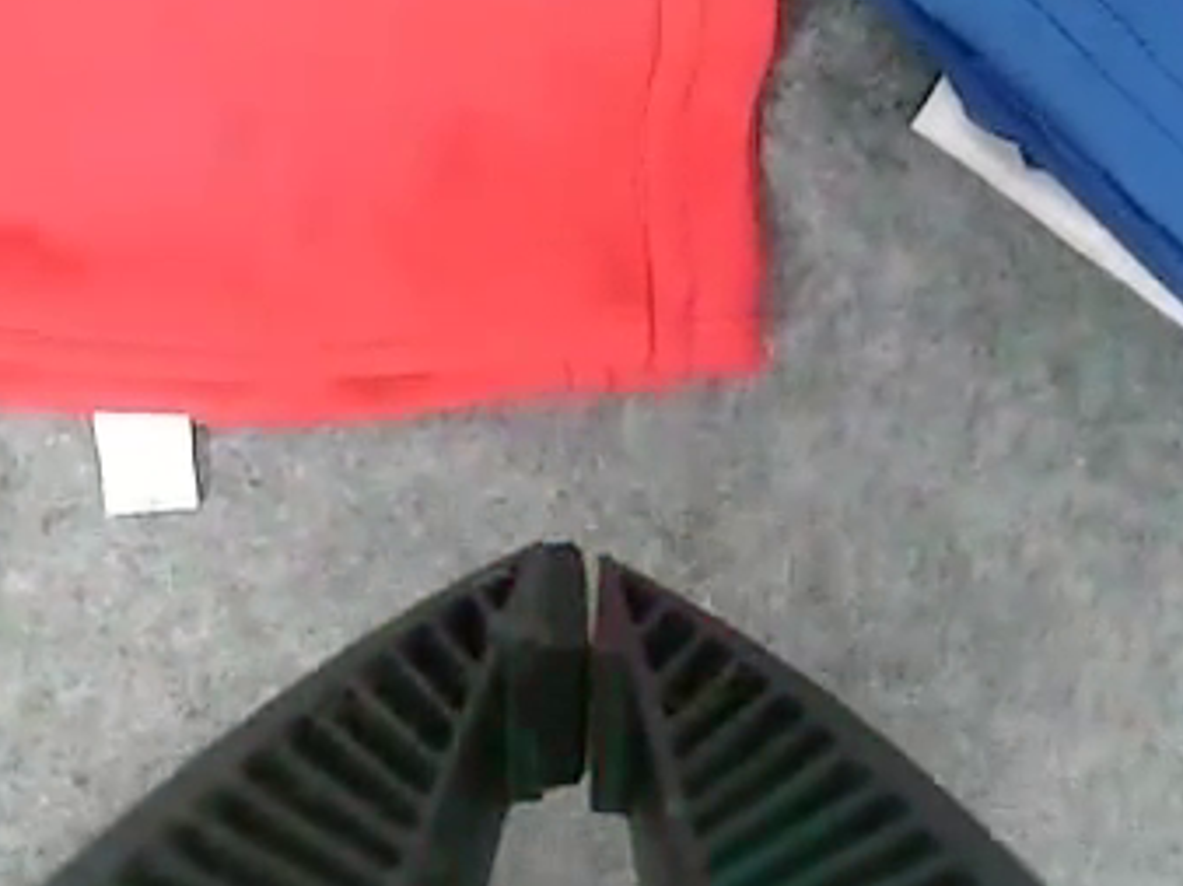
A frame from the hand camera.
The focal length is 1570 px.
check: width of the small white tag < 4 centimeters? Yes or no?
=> Yes
